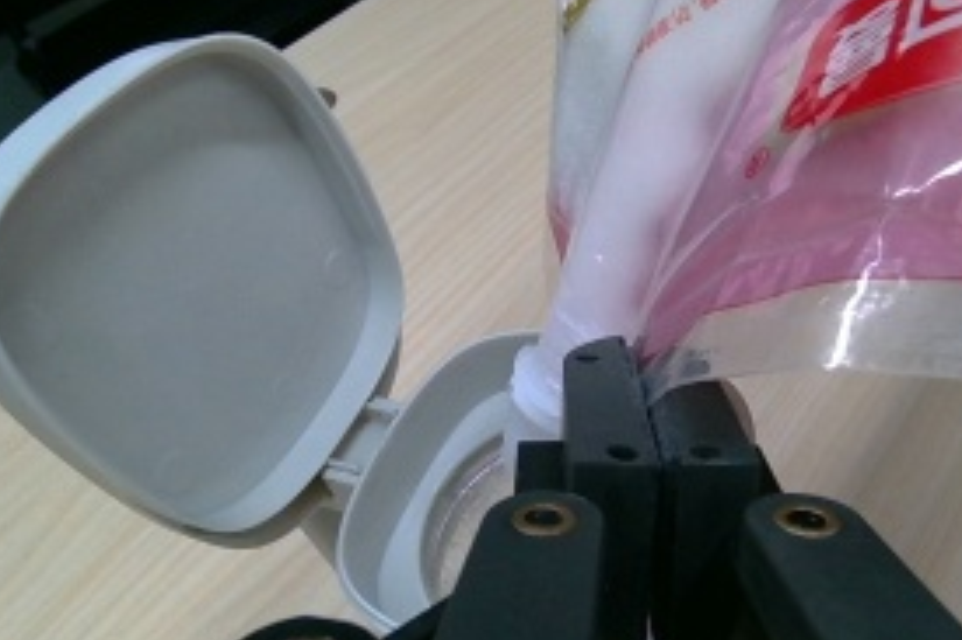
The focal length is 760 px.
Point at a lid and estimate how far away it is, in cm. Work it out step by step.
Pixel: (166, 281)
Opposite edges: (32, 119), (343, 431)
Span in the image = sqrt((343 - 32)^2 + (431 - 119)^2) = 441 px
Real span ≈ 7.5 cm
Distance = focal length * real span / span in the image = 760 * 7.5 / 441 = 12.9 cm
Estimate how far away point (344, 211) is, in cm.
15.7
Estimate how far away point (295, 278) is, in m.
0.15
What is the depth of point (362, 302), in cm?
16.6
